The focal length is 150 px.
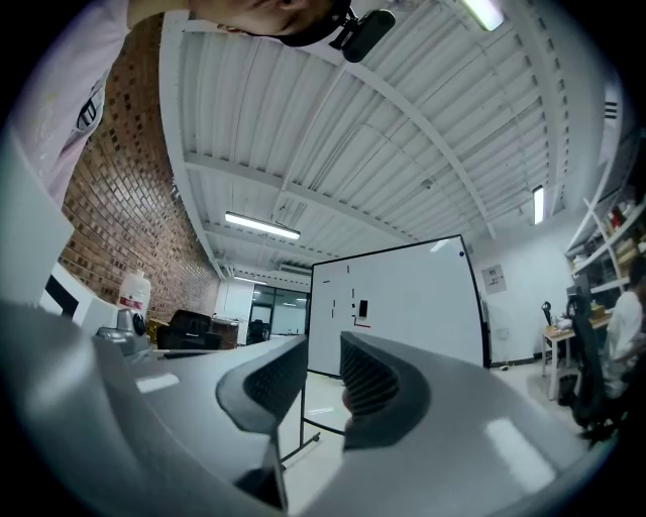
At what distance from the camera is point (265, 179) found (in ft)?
5.965

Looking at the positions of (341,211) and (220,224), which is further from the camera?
(220,224)

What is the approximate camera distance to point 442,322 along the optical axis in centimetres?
72.1

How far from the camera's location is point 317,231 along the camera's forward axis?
124.74 inches

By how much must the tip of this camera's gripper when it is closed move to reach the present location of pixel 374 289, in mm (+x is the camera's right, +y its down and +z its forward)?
(361, 163, 920)

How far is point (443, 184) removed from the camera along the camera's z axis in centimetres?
177.6

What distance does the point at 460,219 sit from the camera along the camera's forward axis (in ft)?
7.854

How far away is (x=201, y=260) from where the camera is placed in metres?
3.002

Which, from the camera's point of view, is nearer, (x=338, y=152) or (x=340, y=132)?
(x=340, y=132)

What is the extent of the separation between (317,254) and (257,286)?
213.5 centimetres

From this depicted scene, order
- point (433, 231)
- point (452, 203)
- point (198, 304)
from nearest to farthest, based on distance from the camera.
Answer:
point (452, 203), point (433, 231), point (198, 304)

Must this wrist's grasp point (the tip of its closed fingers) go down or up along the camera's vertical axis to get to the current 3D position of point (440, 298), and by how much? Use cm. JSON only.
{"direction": "down", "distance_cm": 18.9}

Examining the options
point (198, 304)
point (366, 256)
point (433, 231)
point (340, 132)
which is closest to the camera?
point (366, 256)

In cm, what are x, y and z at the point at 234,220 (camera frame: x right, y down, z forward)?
(-137.5, -58.2, 211.0)

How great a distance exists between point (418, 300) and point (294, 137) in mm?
1940

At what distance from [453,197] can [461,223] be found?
96.6 cm

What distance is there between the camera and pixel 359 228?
2.976m

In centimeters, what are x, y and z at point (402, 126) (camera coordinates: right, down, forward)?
(81.7, -138.5, 120.1)

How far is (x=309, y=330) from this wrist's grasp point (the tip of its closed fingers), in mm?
1194

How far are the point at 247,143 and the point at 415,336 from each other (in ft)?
8.023

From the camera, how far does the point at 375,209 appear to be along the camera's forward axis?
2.458 meters

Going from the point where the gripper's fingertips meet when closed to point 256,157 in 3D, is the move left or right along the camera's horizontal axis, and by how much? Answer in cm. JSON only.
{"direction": "left", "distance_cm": 84.3}

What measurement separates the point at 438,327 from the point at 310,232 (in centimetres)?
282.2

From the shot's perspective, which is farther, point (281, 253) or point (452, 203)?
point (281, 253)

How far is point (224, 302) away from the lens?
399.5 cm

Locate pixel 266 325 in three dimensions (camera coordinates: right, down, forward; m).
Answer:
(-1.799, 2.109, 4.397)

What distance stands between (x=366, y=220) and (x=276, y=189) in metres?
1.541
